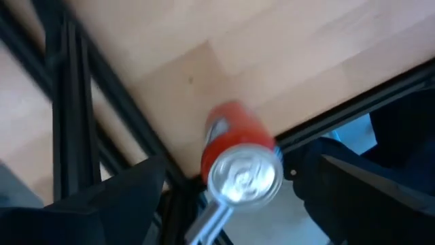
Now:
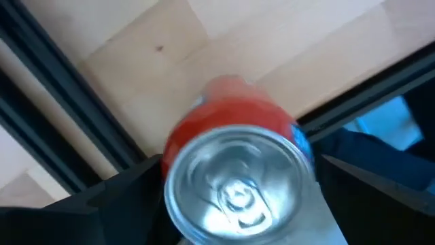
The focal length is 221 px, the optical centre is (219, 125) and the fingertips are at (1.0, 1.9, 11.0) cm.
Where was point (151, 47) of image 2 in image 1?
[184, 79]
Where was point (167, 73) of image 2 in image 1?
[194, 96]
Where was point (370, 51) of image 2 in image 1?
[333, 91]
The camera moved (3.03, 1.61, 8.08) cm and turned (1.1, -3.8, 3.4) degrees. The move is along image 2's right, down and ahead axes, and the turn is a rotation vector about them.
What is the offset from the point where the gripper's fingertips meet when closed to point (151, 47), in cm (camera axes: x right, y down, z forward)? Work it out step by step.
Same point in image 1: (184, 79)
Lens distortion: small
Corrected for the turn = (184, 79) rotated by (-1.1, 3.8, -3.4) degrees = (196, 85)
Shift in x = 196 − 151 = 45 px
Pixels from centre = 196 − 219 = -23 px
Depth = (focal length × move right − pixels from centre × move ahead) / shift = (221 × 3.03 − (-23) × 8.08) / 45 = (669.63 − (-185.84)) / 45 = 855.47 / 45 = 19.0 cm
Right of the camera = (x − centre x) × depth / focal length = (151 − 219) × 19.0 / 221 = -5.8 cm
Down from the camera = (y − centre y) × depth / focal length = (47 − 125) × 19.0 / 221 = -6.7 cm
Offset = (right, down, depth) − fingertips = (-5.8, -6.7, 19.0) − (1.0, 1.9, 11.0) = (-6.8, -8.6, 8.0) cm
Between the fingers? no
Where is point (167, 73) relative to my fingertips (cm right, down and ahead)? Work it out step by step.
Same point in image 1: (194, 96)
Lens distortion: small
Corrected for the turn = (194, 96) rotated by (-1.1, 3.8, -3.4) degrees = (207, 102)
Shift in x = 207 − 167 = 40 px
Pixels from centre = 207 − 219 = -12 px
Depth = (focal length × move right − pixels from centre × move ahead) / shift = (221 × 3.03 − (-12) × 8.08) / 40 = (669.63 − (-96.96)) / 40 = 766.59 / 40 = 19.2 cm
Right of the camera = (x − centre x) × depth / focal length = (167 − 219) × 19.2 / 221 = -4.5 cm
Down from the camera = (y − centre y) × depth / focal length = (73 − 125) × 19.2 / 221 = -4.5 cm
Offset = (right, down, depth) − fingertips = (-4.5, -4.5, 19.2) − (1.0, 1.9, 11.0) = (-5.5, -6.4, 8.2) cm
Between the fingers? no
